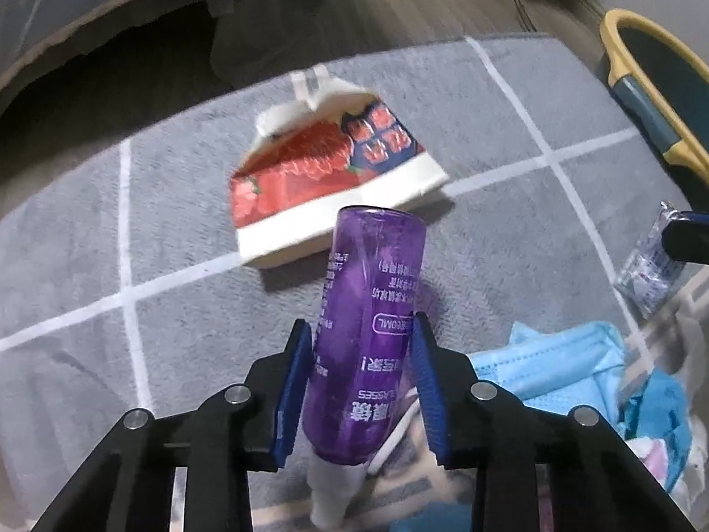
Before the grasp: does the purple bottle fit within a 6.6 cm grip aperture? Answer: yes
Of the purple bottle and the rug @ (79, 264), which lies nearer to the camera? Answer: the purple bottle
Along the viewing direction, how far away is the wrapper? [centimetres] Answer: around 12.8 cm
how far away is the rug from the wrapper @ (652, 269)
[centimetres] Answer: around 30.3 cm
